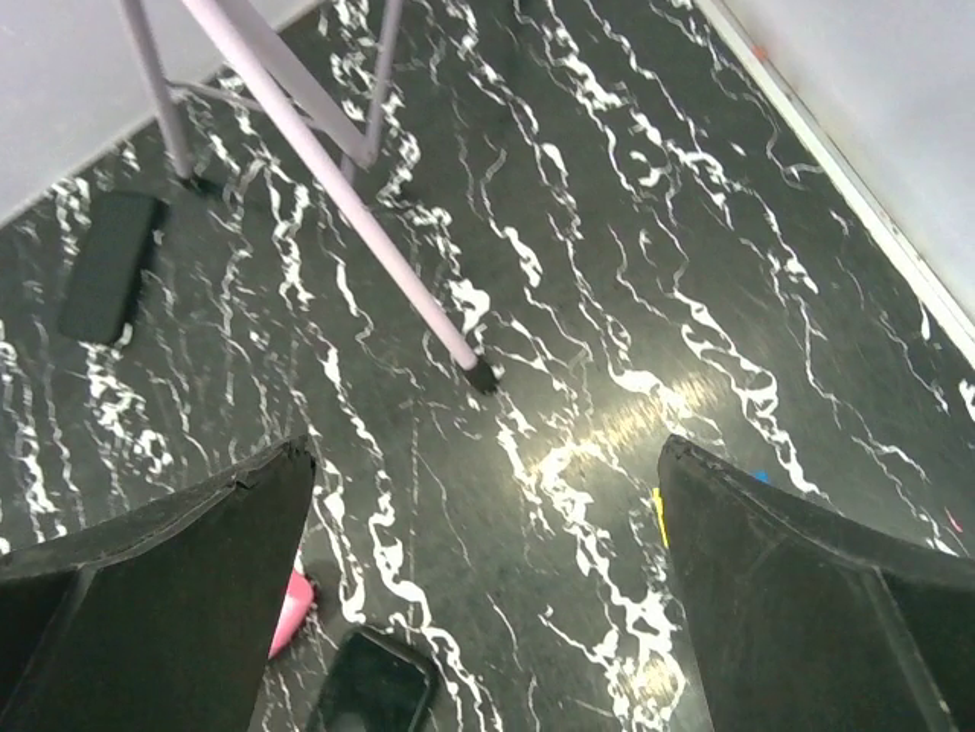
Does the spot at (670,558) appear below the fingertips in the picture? Yes.
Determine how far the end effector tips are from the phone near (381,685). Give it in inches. About 13.2 in.
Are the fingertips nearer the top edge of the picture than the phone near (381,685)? Yes.
